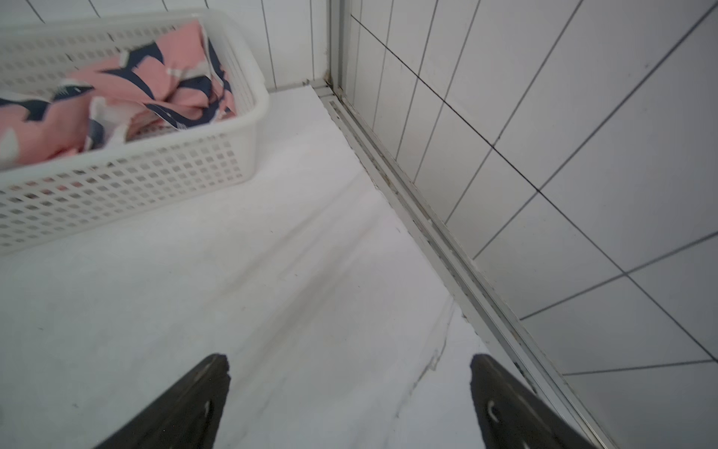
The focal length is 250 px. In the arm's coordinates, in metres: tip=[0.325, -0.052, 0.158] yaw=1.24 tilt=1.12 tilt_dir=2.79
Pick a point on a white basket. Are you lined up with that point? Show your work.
White basket: at (66, 195)
Spot straight below the gripper: (343, 402)
Error right in the picture ~ -0.262 m
Error up in the picture ~ 0.138 m
Picture right, in the arm's axes = (cos(yaw), sin(yaw)) = (cos(1.24), sin(1.24)) = (0.325, 0.946)
Picture up, in the arm's axes = (-sin(yaw), cos(yaw)) = (-0.946, 0.325)
Move = error right * picture right + error up * picture up = -0.262 * (0.325, 0.946) + 0.138 * (-0.946, 0.325) = (-0.216, -0.203) m
Goal = tip + move = (0.325, -0.052) + (-0.216, -0.203) = (0.109, -0.255) m
Length of the move = sqrt((-0.216)**2 + (-0.203)**2) = 0.296 m
Lined up (within 0.02 m)? 0.296 >= 0.02, so no
